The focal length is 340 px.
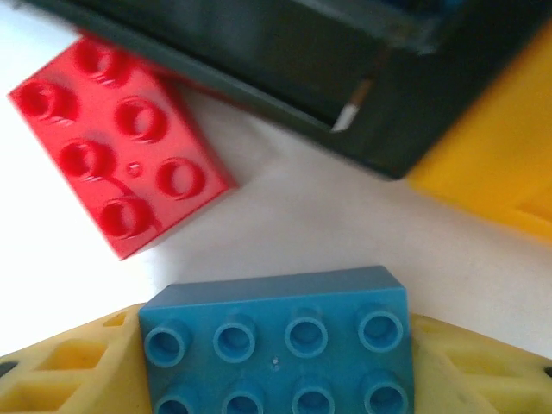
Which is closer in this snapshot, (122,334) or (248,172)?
(122,334)

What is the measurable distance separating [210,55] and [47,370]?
0.064 metres

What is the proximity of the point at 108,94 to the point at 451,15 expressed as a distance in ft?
0.228

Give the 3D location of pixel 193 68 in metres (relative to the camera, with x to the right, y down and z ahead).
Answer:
(-0.015, -0.025, 0.062)

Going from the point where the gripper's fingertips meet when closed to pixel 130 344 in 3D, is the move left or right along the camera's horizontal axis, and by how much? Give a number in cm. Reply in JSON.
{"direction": "left", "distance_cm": 3.3}

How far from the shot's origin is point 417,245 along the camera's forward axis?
94mm

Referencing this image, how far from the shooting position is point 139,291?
0.100m

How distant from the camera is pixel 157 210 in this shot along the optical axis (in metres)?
0.079

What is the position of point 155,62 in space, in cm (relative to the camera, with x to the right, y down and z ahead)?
(-2.3, -2.7, 6.4)

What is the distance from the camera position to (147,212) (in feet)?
0.258

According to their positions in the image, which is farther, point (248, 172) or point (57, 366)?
point (248, 172)

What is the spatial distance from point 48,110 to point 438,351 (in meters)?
0.100

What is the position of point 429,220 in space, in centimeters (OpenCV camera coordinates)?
(4.3, 0.4, 9.3)

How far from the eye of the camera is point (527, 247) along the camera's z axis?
0.092 metres

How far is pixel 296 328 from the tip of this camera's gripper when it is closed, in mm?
18

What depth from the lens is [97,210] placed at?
7.9 centimetres

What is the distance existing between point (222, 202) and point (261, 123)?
24 millimetres

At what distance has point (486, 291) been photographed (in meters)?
0.094

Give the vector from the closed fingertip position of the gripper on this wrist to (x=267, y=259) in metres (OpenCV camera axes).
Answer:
(-0.003, -0.019, 0.003)

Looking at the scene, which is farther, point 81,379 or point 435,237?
point 435,237

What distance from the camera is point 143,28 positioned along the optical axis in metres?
0.061

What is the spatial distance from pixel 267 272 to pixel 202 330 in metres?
0.025

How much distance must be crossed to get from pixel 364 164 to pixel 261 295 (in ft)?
0.131

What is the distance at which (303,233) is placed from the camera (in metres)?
0.096
